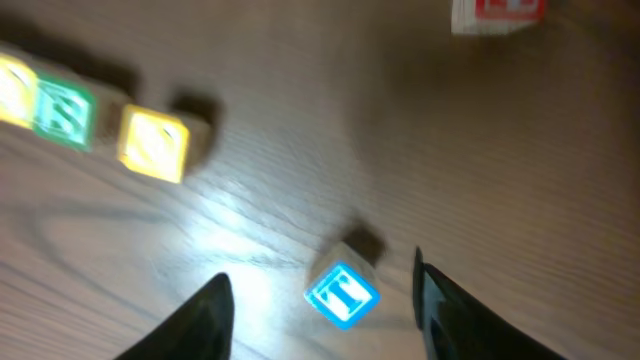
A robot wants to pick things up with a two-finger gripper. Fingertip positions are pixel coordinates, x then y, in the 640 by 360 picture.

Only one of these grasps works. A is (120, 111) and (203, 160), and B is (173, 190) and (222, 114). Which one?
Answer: B

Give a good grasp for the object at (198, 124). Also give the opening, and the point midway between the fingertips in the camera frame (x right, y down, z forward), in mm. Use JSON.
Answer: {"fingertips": [[137, 71], [214, 204]], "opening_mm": 85, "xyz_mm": [-79, -22, 184]}

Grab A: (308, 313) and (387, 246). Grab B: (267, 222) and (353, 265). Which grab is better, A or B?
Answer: A

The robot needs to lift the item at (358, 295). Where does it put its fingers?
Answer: [[303, 249], [382, 297]]

